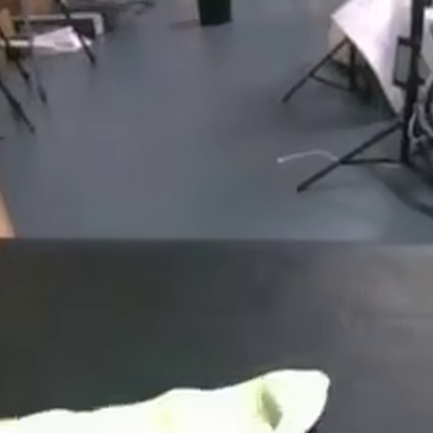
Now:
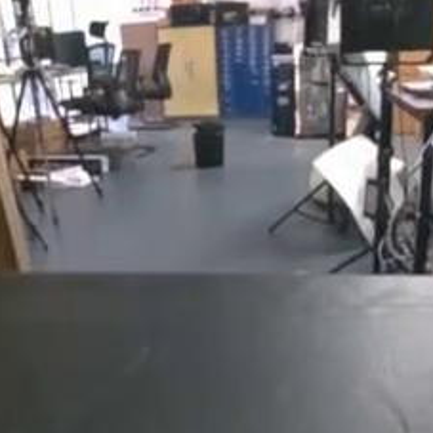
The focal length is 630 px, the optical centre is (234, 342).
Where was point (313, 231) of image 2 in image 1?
[332, 101]
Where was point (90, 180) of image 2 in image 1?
[81, 44]
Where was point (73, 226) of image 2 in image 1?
[62, 102]
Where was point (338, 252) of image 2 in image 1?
[361, 126]
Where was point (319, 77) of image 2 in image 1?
out of view
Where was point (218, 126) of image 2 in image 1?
out of view
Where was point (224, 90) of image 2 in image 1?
out of view
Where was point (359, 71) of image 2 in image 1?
out of view
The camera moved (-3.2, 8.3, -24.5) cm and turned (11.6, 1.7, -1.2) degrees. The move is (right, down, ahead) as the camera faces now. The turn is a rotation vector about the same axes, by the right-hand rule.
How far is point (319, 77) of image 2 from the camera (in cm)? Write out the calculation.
Same point in image 1: out of view, so can't triangulate
Estimated depth ≈ 585.7 cm
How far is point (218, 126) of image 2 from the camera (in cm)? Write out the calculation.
Same point in image 1: out of view, so can't triangulate
Estimated depth ≈ 519.1 cm
